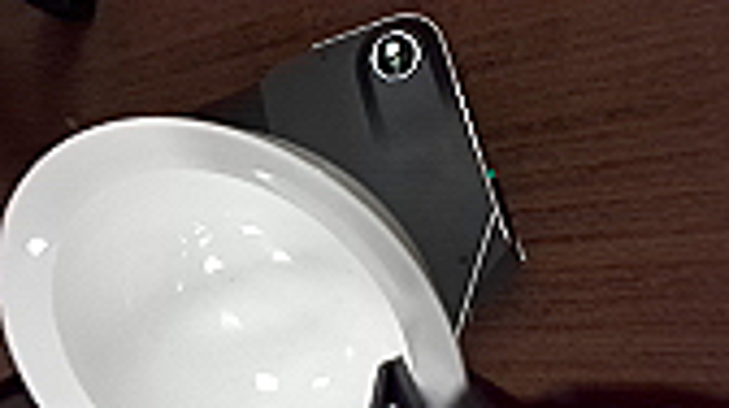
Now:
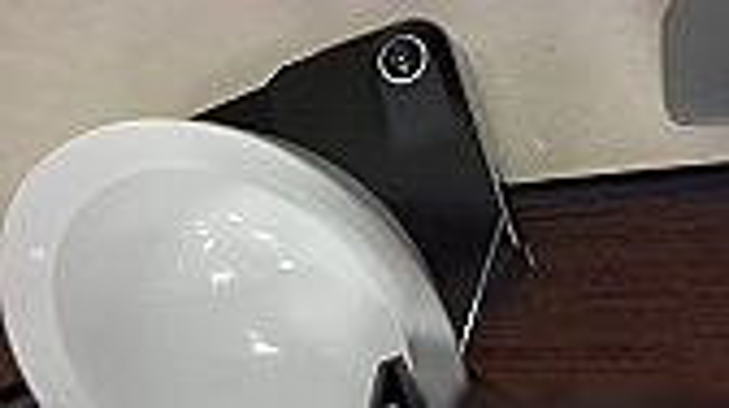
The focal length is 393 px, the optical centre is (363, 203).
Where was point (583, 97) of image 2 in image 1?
out of view
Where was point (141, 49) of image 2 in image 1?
out of view
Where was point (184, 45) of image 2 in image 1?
out of view
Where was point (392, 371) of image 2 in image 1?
on the gripper
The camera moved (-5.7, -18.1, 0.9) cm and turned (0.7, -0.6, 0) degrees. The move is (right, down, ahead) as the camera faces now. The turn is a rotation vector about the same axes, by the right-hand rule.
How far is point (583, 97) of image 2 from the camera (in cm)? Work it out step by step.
Match in image 1: out of view, so can't triangulate
Depth ≈ 63.7 cm
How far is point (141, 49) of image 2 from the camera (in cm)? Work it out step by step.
Match in image 1: out of view, so can't triangulate
Depth ≈ 91.1 cm
